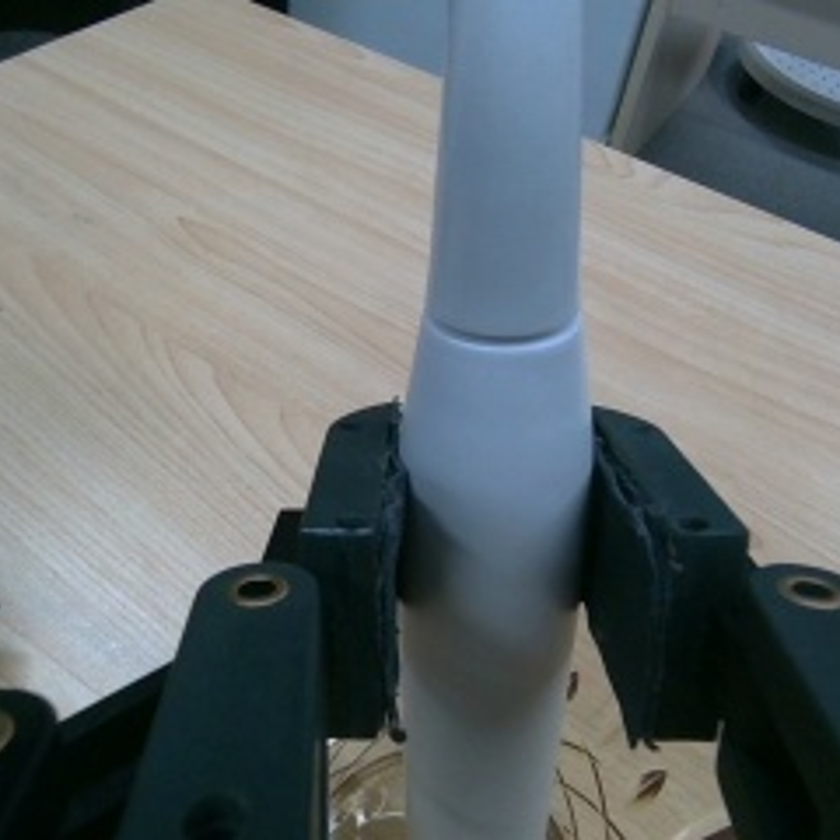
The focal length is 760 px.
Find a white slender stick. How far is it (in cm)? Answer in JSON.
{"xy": [498, 439], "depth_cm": 8.3}
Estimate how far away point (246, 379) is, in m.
0.266
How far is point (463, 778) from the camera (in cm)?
10.8
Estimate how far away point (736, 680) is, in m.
0.072
